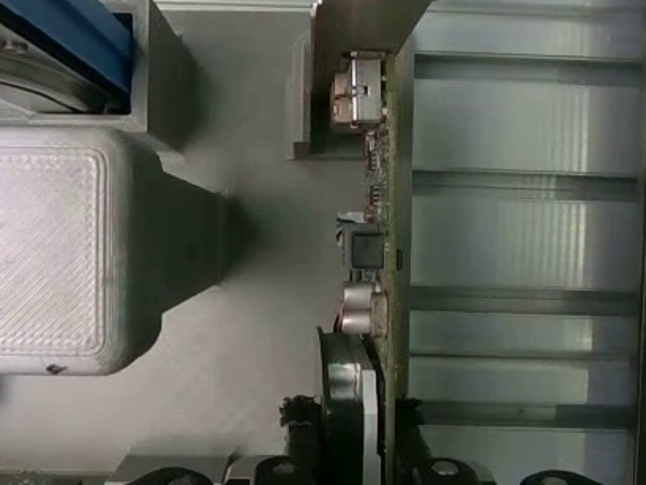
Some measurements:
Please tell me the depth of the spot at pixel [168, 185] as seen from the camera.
About 9.0 centimeters.
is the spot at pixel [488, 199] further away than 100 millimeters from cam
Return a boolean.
True
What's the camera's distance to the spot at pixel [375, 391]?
About 13.3 centimeters.
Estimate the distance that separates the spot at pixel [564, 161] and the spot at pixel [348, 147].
About 7.6 centimeters.
